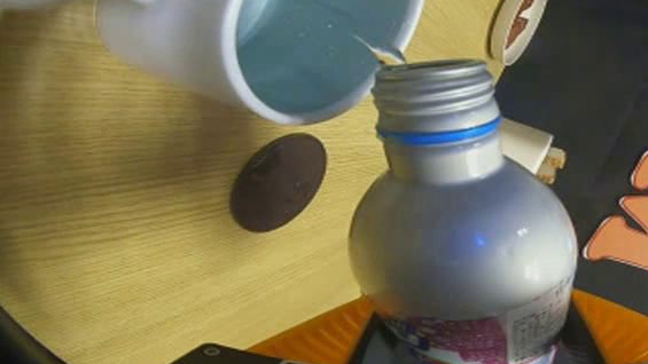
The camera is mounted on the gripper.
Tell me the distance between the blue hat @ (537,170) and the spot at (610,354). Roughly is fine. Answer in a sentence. I can't spot any blue hat.
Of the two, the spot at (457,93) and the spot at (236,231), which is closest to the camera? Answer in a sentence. That would be the spot at (457,93).
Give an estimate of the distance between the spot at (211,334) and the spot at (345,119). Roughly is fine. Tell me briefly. ~12 inches
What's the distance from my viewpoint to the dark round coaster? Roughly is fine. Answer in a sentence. The depth is 12 inches.
